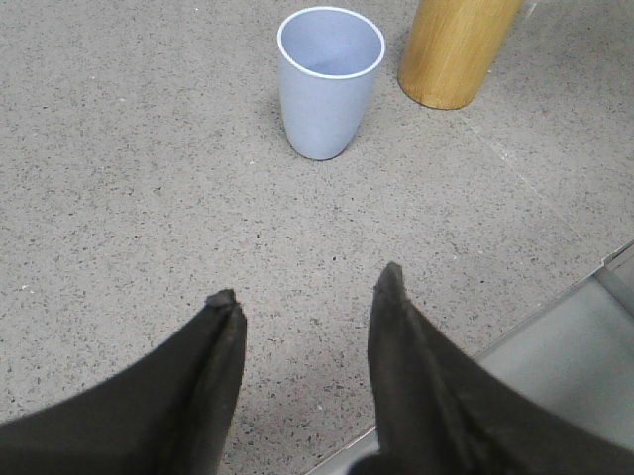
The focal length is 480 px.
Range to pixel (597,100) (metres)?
0.503
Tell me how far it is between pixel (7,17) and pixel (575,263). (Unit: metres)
0.579
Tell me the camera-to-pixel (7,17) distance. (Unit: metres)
0.491
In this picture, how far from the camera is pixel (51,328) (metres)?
0.327
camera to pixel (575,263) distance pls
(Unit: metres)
0.392
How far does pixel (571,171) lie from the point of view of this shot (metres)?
0.446
